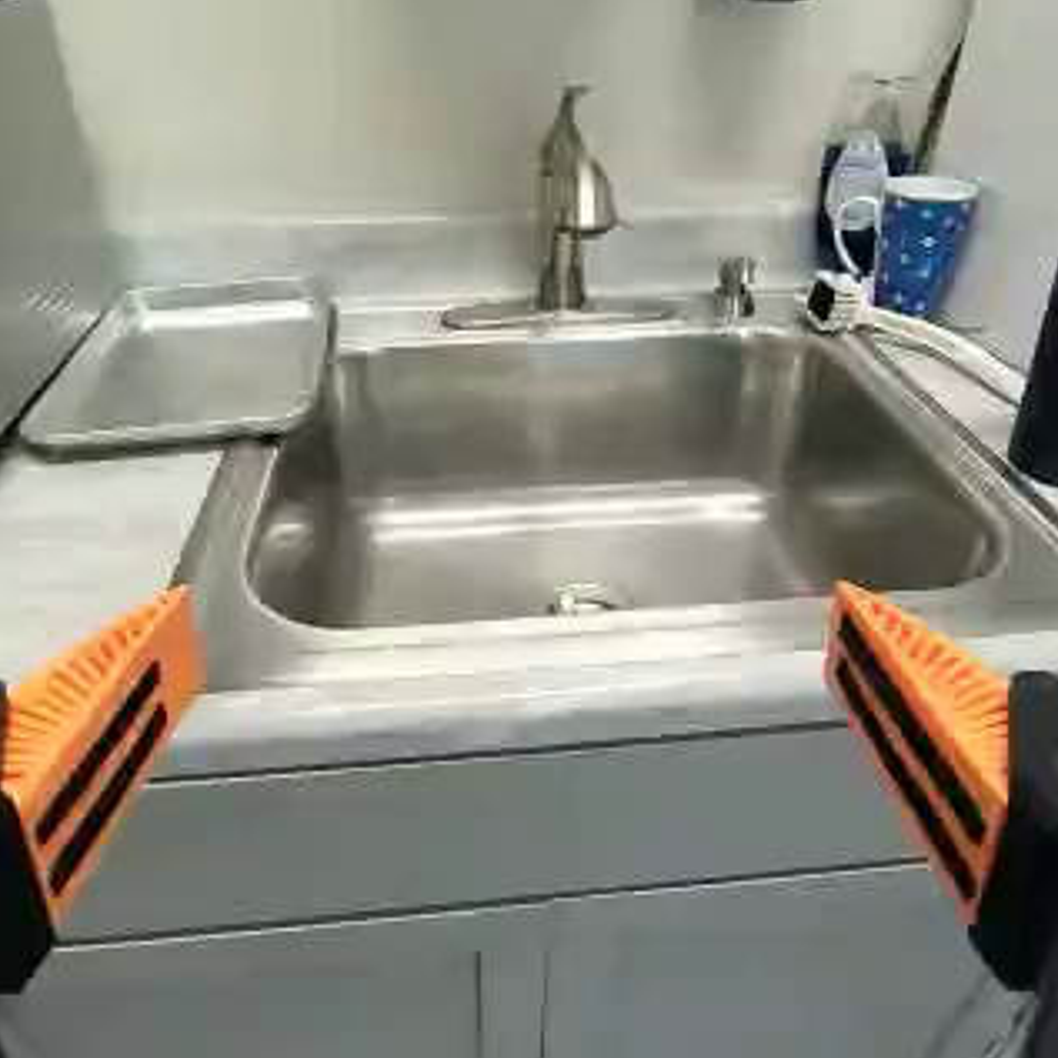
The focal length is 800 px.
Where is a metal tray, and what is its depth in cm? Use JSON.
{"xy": [185, 362], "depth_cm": 78.5}
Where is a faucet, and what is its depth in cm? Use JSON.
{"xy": [572, 215], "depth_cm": 61.9}
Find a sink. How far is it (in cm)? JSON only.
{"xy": [629, 475], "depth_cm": 90.7}
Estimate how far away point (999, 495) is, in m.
0.597
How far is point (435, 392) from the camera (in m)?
0.848
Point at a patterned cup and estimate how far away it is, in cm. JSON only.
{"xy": [922, 251], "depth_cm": 80.0}
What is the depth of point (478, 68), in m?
0.843
